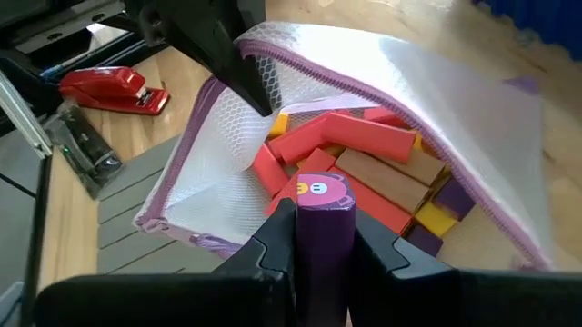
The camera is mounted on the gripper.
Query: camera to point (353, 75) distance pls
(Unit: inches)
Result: 5
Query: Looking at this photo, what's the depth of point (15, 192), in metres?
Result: 0.40
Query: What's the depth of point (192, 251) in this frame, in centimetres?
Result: 28
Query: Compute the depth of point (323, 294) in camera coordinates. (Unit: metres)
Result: 0.08
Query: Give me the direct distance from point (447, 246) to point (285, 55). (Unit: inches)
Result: 8
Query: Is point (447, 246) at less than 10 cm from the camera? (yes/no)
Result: No.
